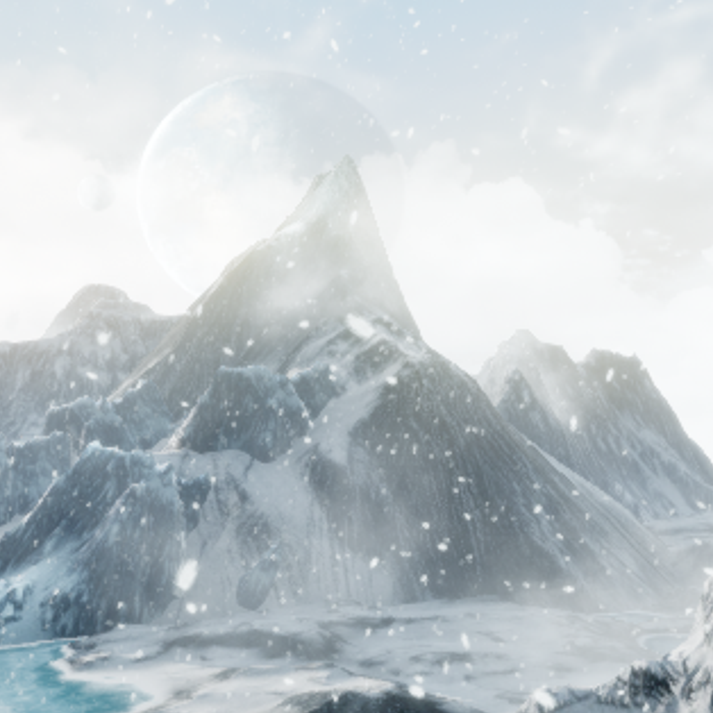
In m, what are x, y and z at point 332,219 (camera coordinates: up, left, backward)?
(11.83, 2.15, -61.02)

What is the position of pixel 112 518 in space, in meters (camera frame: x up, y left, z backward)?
(-5.64, 8.88, -27.54)

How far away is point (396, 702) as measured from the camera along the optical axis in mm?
12968

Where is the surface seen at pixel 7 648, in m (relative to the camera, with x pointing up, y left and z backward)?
(-8.09, 10.01, -22.39)

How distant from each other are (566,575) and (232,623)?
546 inches

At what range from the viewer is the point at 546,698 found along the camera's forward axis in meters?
11.1

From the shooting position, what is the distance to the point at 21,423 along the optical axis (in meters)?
79.4

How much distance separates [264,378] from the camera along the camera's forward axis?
37.3 m

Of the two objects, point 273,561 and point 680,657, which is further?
point 273,561

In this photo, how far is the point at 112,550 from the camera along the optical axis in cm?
2617

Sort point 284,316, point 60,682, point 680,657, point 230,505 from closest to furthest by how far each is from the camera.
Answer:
point 680,657 → point 60,682 → point 230,505 → point 284,316

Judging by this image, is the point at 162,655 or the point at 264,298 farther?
the point at 264,298

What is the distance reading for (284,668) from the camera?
55.3ft

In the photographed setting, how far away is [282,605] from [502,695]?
1248 cm

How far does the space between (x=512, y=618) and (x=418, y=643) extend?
3.95 meters

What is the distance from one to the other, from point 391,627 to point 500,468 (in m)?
12.6

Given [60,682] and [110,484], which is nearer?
[60,682]

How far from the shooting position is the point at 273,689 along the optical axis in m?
15.4

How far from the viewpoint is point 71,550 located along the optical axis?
26.8 metres

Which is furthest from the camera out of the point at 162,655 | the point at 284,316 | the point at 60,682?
the point at 284,316

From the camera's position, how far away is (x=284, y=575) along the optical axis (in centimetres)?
2797

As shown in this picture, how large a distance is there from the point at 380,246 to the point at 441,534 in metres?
36.3

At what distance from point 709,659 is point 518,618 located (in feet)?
45.9
